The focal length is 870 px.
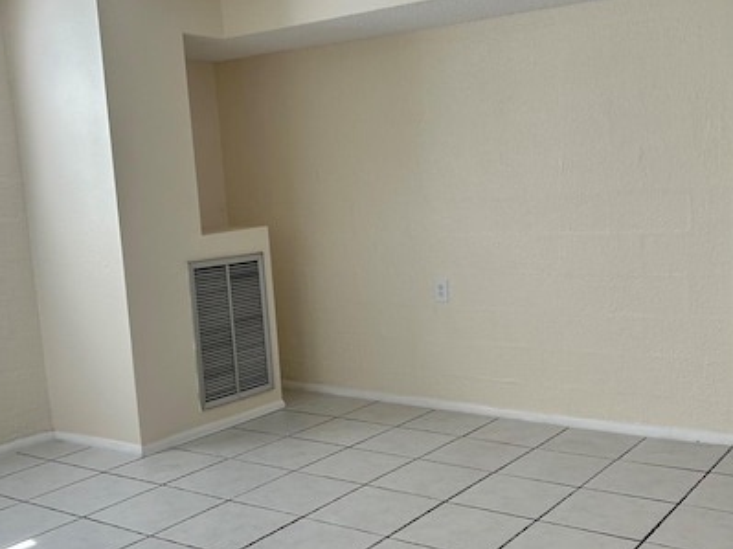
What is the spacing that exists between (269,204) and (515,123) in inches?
67.3

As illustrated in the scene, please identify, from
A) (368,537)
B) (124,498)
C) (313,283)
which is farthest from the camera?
(313,283)

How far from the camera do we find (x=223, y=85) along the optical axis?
5.44m

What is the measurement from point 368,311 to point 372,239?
1.37 ft

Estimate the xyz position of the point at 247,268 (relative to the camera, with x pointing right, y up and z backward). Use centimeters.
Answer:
(-65, 3, -479)

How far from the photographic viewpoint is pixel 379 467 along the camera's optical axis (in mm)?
3846

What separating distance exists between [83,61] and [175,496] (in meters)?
2.01

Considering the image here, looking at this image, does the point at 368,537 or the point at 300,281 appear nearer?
the point at 368,537

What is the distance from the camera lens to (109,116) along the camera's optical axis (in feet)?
13.4

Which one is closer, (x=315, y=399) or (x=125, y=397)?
(x=125, y=397)

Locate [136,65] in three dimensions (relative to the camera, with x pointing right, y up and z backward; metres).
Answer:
(-1.07, 0.97, -4.19)

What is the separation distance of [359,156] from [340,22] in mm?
819

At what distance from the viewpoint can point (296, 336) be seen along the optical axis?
17.6 ft

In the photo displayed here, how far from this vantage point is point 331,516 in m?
3.30

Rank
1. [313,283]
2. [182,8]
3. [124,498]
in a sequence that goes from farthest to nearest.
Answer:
1. [313,283]
2. [182,8]
3. [124,498]

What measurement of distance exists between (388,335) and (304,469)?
1.27m

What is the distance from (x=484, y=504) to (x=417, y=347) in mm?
1603

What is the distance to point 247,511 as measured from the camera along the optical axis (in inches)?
134

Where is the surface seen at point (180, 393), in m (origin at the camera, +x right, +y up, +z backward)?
(-0.93, -0.60, -4.42)

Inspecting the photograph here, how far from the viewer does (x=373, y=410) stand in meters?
4.83

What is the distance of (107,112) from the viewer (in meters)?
4.07

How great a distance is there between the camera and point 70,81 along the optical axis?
4179mm

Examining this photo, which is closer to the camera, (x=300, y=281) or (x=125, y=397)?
(x=125, y=397)
